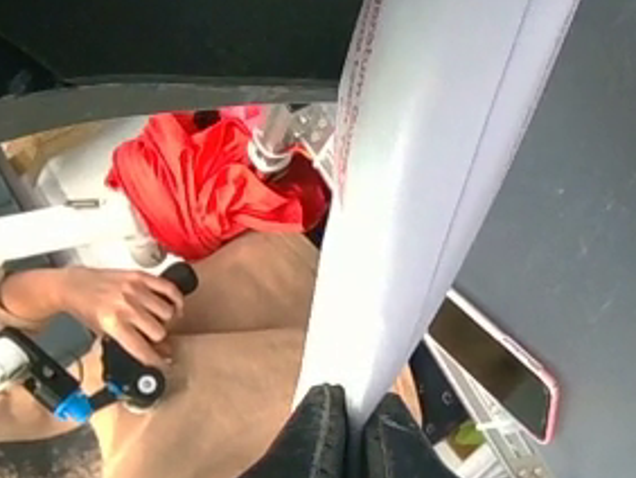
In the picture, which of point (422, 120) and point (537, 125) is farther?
point (537, 125)

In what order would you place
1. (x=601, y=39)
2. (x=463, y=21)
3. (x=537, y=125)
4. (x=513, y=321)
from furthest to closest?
(x=513, y=321), (x=537, y=125), (x=601, y=39), (x=463, y=21)

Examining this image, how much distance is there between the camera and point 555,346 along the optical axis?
0.614 meters

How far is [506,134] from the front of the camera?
121 mm

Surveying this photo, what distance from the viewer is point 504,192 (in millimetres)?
582

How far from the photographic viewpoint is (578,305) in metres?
0.566

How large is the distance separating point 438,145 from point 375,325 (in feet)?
0.087

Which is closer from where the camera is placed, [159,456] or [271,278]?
[159,456]

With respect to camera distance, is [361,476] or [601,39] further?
[601,39]

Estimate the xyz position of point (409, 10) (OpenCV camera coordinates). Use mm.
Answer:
(12, -29, 113)

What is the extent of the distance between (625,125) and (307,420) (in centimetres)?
37.9

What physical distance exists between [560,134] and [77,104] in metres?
0.411

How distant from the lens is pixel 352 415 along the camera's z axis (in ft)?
0.420

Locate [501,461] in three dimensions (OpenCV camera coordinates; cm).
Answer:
(16.7, 20.1, 78.7)

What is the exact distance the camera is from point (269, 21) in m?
0.140

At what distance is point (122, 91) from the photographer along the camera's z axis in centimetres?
13.2

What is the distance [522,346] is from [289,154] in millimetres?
316

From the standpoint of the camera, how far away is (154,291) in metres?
0.913

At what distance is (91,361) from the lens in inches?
35.54

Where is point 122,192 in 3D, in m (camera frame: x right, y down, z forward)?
(-0.222, -0.052, 1.037)

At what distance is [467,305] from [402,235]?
22.66 inches

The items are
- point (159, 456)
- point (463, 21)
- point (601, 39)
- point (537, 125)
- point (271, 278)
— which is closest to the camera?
point (463, 21)

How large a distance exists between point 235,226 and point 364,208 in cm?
85.4
